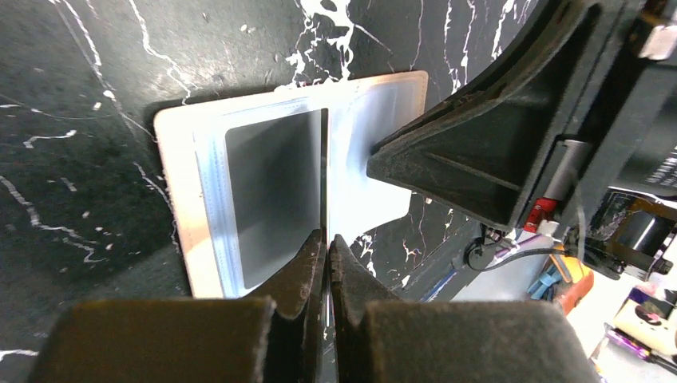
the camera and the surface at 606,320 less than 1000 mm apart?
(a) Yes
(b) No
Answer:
b
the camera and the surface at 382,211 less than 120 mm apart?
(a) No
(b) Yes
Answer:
a
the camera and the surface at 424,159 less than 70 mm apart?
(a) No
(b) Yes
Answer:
a
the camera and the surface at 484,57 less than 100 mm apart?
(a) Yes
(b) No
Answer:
b
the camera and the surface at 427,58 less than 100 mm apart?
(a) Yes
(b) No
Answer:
b
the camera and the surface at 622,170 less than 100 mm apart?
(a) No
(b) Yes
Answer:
a
